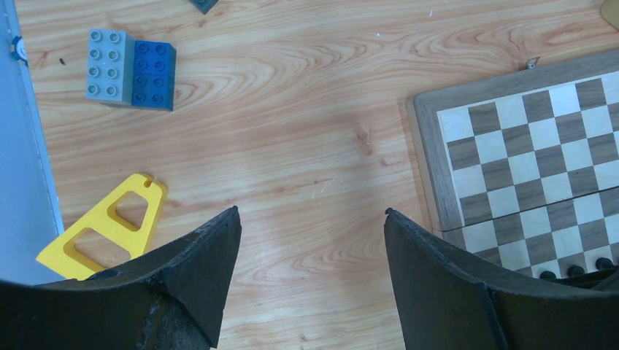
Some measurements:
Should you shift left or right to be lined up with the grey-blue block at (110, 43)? Left
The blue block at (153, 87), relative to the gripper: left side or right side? Left
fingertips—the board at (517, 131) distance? Approximately 11.2 inches
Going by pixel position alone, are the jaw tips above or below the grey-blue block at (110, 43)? Below
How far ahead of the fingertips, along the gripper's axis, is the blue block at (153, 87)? Approximately 7.1 inches
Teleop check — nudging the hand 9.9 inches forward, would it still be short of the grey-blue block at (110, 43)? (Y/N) N
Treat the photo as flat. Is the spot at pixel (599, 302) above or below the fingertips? Below
